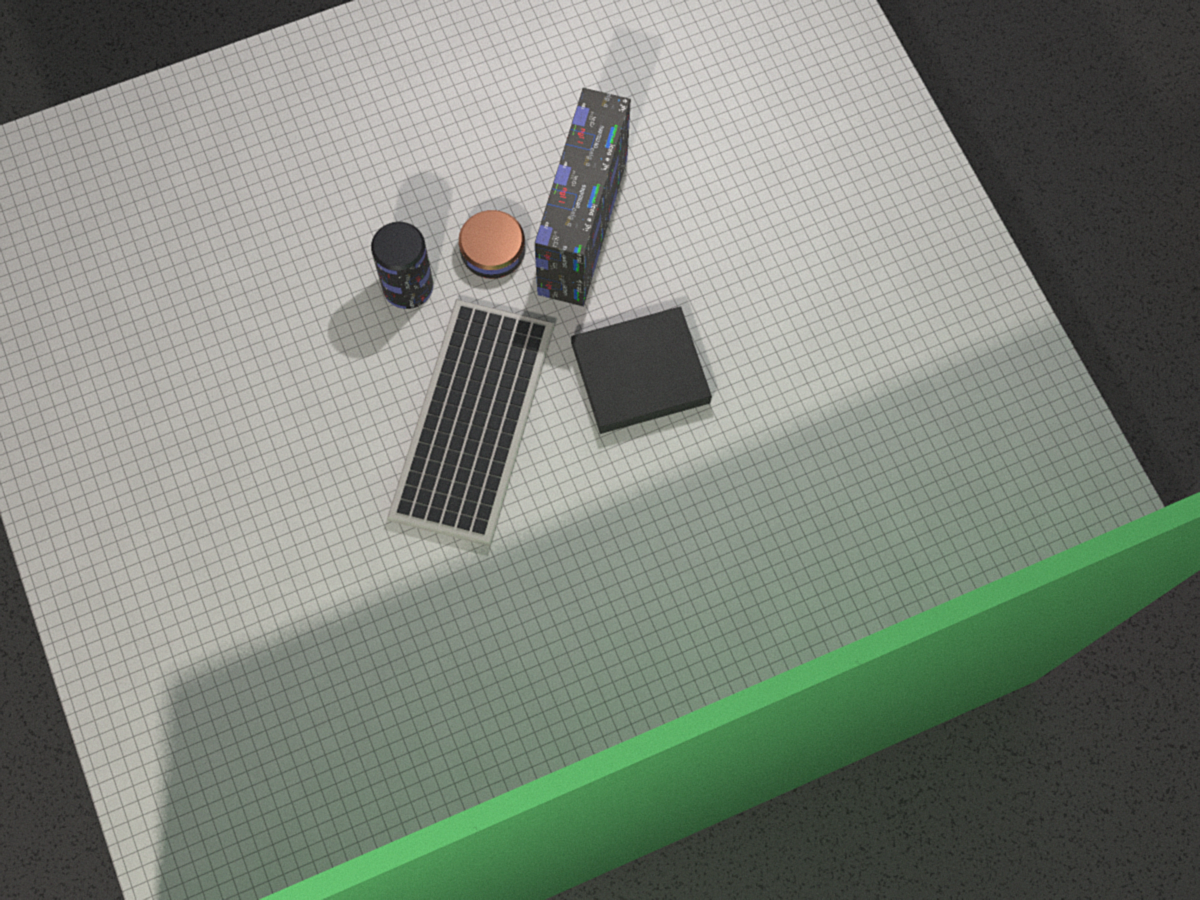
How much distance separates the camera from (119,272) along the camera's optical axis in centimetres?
202.7

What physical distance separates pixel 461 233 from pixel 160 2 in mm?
1381

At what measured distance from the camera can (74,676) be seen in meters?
1.858

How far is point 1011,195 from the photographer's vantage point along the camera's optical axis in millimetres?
2946

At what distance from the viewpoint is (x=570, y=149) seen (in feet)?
6.305

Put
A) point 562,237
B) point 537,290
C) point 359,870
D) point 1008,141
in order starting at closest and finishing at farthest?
point 359,870 → point 562,237 → point 537,290 → point 1008,141

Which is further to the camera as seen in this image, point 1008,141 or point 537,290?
point 1008,141

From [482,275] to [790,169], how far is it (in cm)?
43.4

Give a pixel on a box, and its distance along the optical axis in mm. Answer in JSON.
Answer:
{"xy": [640, 370], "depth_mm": 1962}

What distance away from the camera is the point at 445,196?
2.068 meters

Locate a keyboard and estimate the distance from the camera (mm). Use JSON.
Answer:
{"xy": [471, 423], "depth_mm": 1951}

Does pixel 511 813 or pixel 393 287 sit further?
pixel 393 287

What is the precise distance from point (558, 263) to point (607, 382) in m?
0.160

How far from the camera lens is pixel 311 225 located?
6.732 ft

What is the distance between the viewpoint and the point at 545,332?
6.534ft

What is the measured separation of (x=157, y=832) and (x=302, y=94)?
97.2cm

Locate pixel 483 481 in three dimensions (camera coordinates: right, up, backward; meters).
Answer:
(-0.142, -0.038, -1.924)

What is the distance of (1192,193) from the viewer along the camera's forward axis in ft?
9.686

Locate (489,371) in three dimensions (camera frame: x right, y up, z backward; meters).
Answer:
(-0.138, 0.098, -1.970)
